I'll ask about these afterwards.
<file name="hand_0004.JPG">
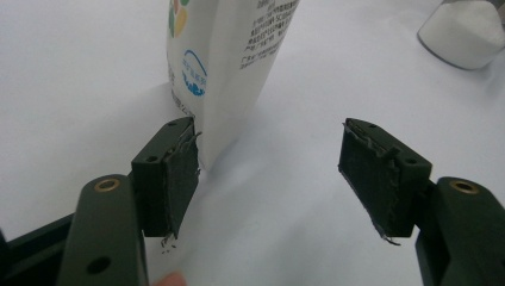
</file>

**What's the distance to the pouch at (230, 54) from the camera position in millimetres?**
100 millimeters

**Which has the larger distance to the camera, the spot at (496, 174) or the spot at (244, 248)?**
the spot at (496, 174)

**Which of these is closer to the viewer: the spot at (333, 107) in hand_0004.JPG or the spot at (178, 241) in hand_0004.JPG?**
the spot at (178, 241) in hand_0004.JPG

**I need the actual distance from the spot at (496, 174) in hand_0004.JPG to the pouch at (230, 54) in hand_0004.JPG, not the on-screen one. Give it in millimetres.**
216 millimeters

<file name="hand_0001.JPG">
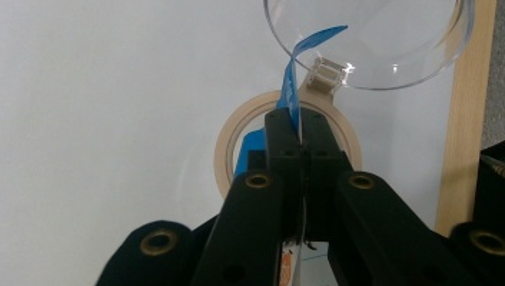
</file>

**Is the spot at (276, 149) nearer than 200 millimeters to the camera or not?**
yep

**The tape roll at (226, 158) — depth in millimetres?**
166 millimeters

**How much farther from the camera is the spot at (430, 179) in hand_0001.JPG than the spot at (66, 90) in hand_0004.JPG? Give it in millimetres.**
122 millimeters

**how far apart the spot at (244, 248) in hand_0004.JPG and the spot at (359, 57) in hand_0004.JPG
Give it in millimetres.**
204 millimeters

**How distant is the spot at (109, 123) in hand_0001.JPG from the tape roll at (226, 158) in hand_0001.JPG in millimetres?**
144 millimeters

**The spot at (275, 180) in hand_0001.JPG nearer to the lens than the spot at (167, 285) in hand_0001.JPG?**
nope

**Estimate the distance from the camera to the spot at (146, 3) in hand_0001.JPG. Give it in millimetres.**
282 millimeters

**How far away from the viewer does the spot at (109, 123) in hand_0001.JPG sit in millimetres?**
263 millimeters

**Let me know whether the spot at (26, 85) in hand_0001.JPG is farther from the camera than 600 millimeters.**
nope

